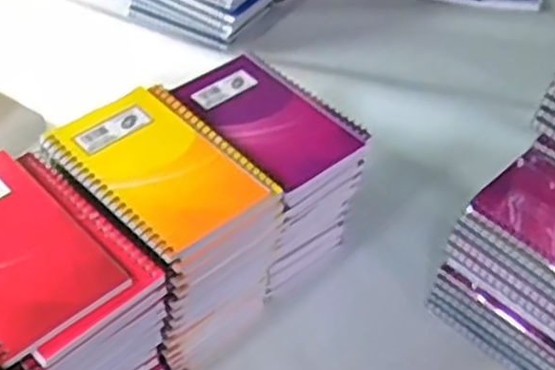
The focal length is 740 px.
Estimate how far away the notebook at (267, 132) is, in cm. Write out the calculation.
Endpoints: (171, 91), (363, 146)
Real size: about 14.6 cm
Size in pixels = sqrt((363 - 171)^2 + (146 - 91)^2) = 200 px
Distance from the camera = focal length * real size / size in pixels = 740 * 14.6 / 200 = 54.0 cm
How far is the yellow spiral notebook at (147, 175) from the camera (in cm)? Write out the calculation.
Endpoints: (42, 141), (279, 204)
Real size: about 15.4 cm
Size in pixels = sqrt((279 - 42)^2 + (204 - 141)^2) = 245 px
Distance from the camera = focal length * real size / size in pixels = 740 * 15.4 / 245 = 46.5 cm
